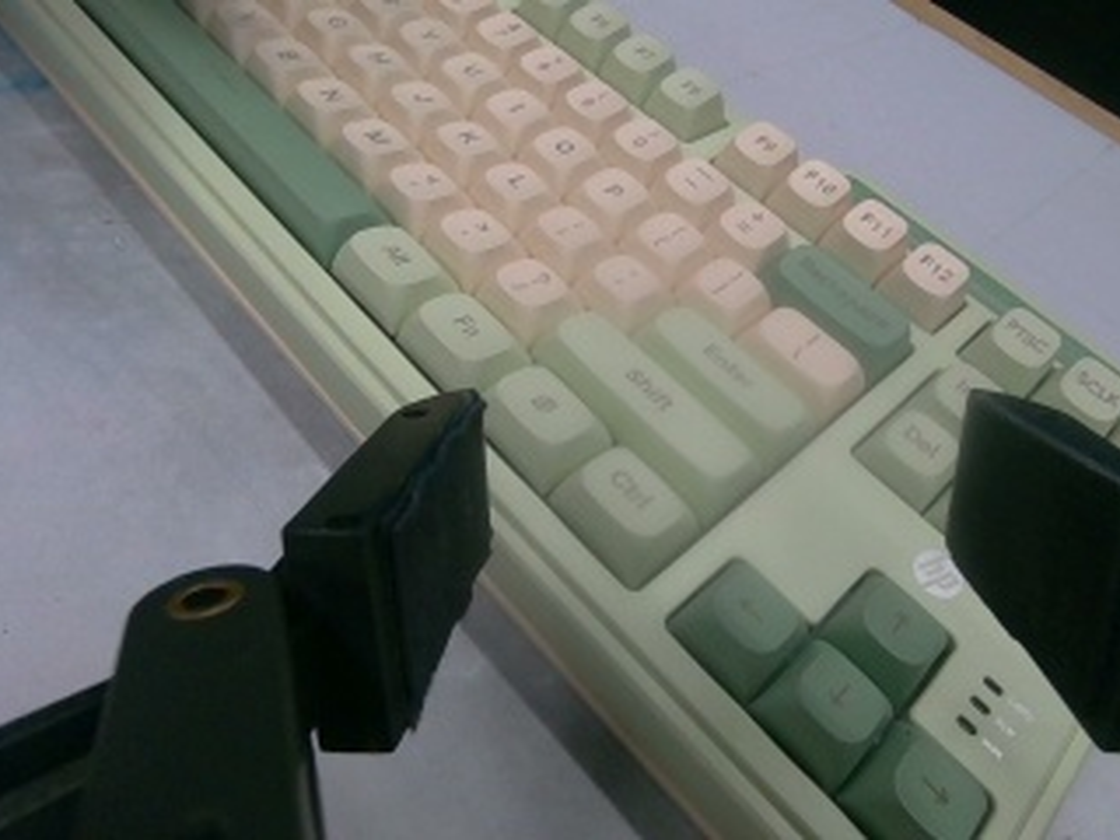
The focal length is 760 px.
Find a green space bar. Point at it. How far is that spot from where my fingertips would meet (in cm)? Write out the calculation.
Where the fingertips would meet: pixel (720, 464), depth ~ 11.2 cm
Green space bar: pixel (313, 197), depth ~ 16.1 cm
Ahead = object depth - fingertip depth = 16.1 - 11.2 = 4.9 cm
Right of the fingertips ~ -8.2 cm
Down from the fingertips ~ -5.4 cm
Straight-line distance = sqrt(ahead**2 + right**2 + down**2) = sqrt(4.9**2 + (-8.2)**2 + (-5.4)**2) = 11.0 cm
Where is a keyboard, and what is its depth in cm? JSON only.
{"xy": [484, 201], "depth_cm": 17.7}
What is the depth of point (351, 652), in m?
0.068
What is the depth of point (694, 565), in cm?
13.7
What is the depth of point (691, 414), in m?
0.148
